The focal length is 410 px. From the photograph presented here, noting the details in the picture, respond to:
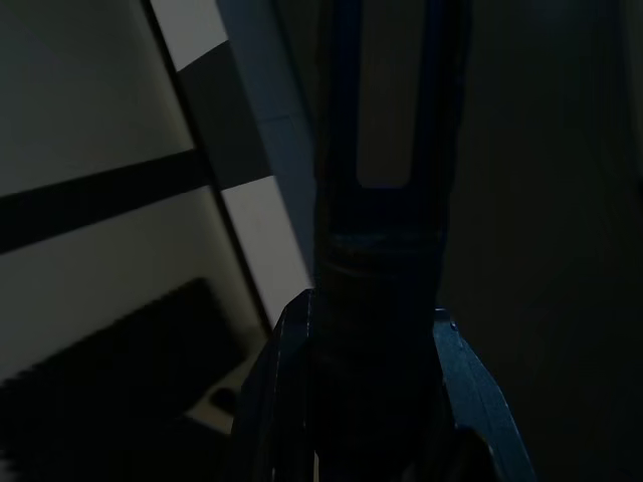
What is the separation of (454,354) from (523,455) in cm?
1.8

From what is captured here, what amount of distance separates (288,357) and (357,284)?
0.067ft

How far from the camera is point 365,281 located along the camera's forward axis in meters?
0.062

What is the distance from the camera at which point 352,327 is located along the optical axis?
6.6 centimetres

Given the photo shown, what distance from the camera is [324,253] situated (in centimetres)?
6.4

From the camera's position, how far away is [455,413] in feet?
0.214

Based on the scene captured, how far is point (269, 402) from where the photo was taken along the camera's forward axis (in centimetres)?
6.5

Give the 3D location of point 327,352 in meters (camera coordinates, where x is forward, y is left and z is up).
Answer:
(0.070, -0.001, -0.020)

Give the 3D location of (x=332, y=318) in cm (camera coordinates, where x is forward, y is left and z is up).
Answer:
(6.7, -0.2, -1.3)

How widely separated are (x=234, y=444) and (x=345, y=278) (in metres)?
0.030

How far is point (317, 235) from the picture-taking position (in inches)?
2.53

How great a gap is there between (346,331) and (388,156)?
1.14 inches

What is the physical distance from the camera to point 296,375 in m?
0.069

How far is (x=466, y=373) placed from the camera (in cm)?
7.1

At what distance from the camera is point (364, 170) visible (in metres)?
0.061

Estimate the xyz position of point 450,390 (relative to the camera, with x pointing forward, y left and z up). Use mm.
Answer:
(68, -22, -25)
